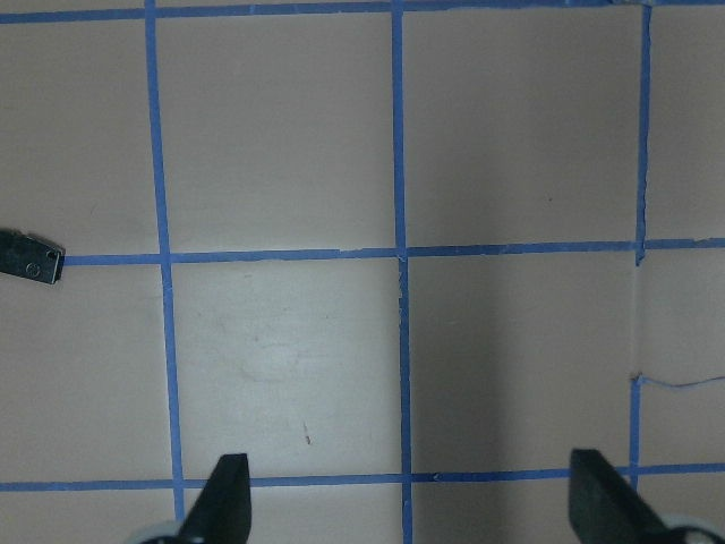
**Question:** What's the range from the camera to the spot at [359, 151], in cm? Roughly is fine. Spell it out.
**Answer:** fifty-two centimetres

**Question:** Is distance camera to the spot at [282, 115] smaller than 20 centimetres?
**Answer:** no

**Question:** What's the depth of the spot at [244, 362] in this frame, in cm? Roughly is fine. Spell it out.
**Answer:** fifty-four centimetres

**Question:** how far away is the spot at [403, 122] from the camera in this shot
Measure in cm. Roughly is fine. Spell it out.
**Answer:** fifty-two centimetres

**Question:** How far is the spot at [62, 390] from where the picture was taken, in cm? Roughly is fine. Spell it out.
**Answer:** fifty-five centimetres

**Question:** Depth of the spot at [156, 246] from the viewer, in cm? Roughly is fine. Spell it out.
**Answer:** fifty-three centimetres

